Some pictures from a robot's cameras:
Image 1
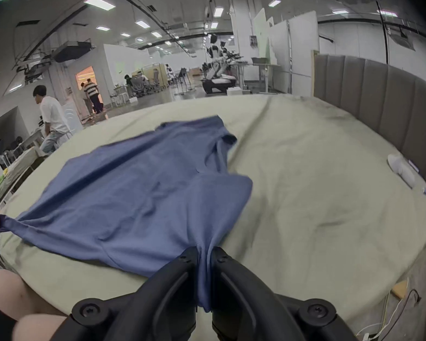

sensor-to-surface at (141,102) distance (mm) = 4719
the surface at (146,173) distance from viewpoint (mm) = 305
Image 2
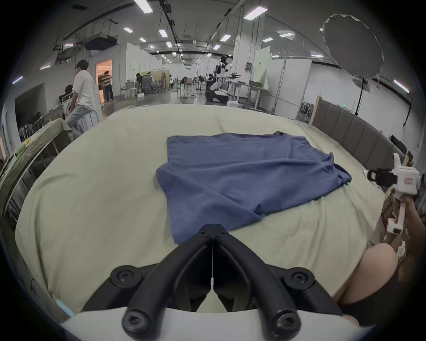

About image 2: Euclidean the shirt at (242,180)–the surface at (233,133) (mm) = 248
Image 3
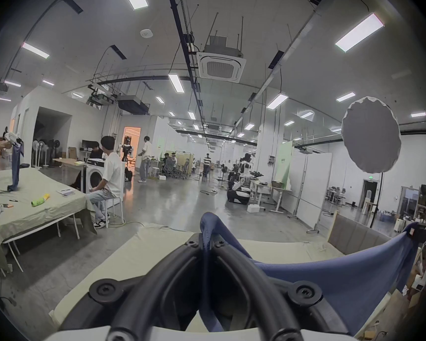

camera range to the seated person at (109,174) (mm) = 1414
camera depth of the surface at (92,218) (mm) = 1132
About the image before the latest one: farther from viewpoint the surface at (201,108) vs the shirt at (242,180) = surface at (201,108)
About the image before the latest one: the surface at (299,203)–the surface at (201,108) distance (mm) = 800
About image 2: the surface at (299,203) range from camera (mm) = 216
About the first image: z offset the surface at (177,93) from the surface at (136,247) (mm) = 4576
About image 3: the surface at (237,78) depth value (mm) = 3050
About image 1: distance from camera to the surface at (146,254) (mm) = 126
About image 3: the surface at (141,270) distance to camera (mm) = 583
